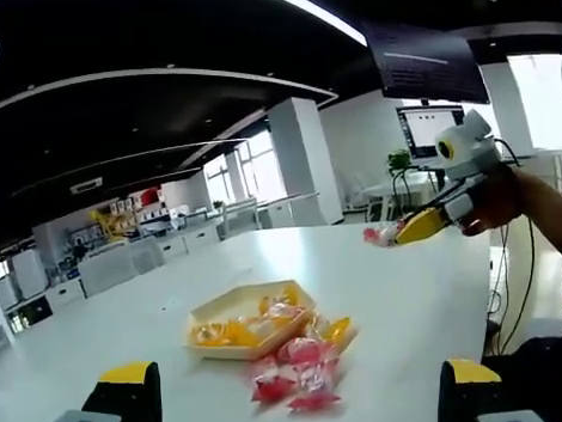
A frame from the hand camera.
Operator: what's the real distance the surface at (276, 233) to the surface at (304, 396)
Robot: 92.7 centimetres.
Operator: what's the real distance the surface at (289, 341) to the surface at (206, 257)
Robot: 81.5 centimetres.
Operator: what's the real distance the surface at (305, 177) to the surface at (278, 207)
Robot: 116.9 centimetres.
